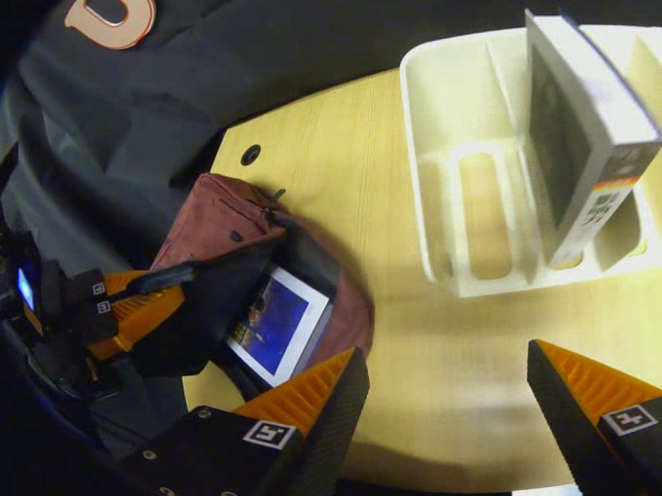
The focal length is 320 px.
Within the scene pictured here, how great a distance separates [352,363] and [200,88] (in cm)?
63.9

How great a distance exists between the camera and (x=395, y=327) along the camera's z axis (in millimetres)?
355

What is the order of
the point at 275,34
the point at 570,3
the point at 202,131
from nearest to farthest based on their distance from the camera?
the point at 570,3 → the point at 275,34 → the point at 202,131

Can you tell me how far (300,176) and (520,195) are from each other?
35.3 centimetres

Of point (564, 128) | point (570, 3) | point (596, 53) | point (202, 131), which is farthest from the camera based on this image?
point (202, 131)

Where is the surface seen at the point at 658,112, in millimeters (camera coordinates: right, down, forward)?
(275, -137, 133)

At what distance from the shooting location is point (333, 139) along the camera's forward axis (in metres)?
0.512

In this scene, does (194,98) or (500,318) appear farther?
(194,98)

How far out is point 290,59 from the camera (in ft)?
1.441

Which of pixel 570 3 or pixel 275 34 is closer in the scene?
pixel 570 3

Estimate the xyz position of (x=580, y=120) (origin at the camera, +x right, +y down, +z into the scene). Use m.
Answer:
(0.129, -0.079, 0.114)

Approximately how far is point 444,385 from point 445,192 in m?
0.258

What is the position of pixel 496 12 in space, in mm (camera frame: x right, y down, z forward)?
(195, -378, 271)

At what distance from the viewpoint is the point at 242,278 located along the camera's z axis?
36.4 centimetres

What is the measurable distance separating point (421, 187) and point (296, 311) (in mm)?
239

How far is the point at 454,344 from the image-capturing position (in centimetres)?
31.0

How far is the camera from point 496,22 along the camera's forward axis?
29.4 cm

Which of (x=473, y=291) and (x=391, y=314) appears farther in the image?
(x=391, y=314)

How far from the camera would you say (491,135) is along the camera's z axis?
32.6 centimetres

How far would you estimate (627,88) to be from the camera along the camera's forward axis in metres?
0.080

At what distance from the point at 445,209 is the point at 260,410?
1.030 ft

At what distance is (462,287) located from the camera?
1.052ft

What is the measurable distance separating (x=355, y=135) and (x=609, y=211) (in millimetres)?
420
